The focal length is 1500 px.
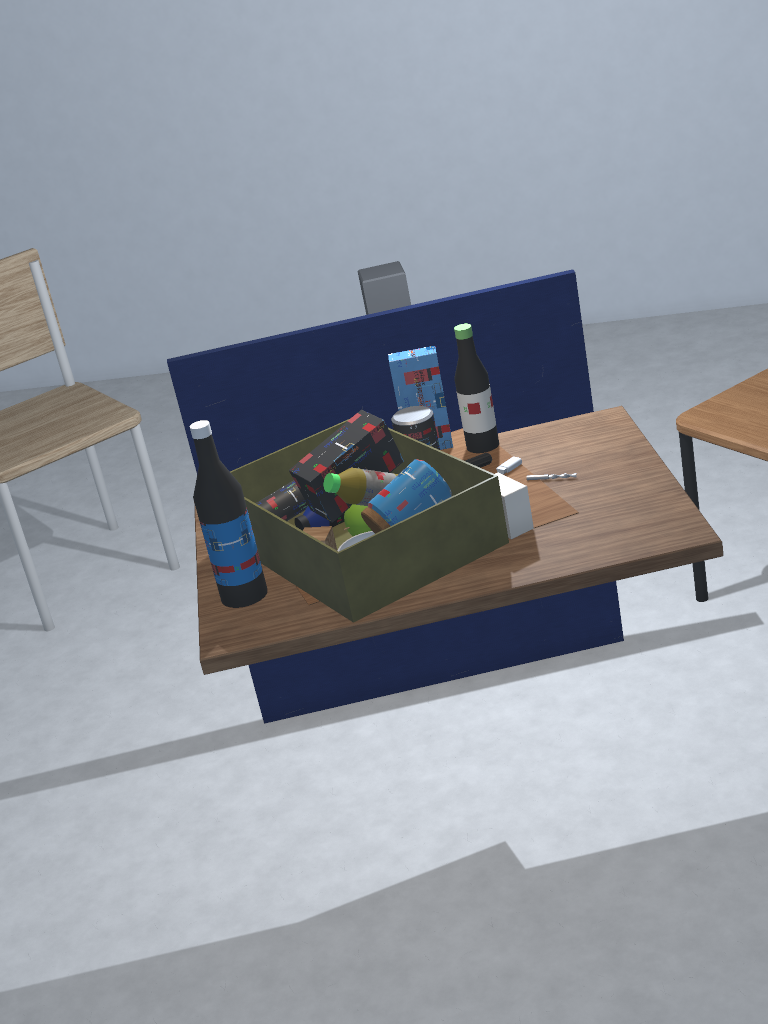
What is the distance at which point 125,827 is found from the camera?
3.09 meters

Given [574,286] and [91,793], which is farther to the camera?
[91,793]

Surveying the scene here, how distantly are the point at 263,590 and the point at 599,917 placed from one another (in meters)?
0.85

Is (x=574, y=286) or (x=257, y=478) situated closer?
(x=257, y=478)

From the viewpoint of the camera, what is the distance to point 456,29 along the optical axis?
4.71 meters

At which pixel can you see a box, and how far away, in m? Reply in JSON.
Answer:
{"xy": [421, 387], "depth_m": 2.669}

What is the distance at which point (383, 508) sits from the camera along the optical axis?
230.6cm

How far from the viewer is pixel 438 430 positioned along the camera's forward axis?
8.884 feet

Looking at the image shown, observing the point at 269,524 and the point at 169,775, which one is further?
the point at 169,775

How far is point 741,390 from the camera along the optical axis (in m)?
3.32

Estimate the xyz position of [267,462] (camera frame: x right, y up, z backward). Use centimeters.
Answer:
(-19.8, 8.4, -254.9)

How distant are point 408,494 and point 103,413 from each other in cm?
179.7

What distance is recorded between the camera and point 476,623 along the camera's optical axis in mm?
3288

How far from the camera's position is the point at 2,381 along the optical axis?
5.58 meters

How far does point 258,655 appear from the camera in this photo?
88.25 inches

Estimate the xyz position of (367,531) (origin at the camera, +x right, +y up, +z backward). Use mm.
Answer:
(-27, -31, -2414)

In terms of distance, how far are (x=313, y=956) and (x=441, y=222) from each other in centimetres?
296.5

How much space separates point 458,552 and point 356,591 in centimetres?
18.9
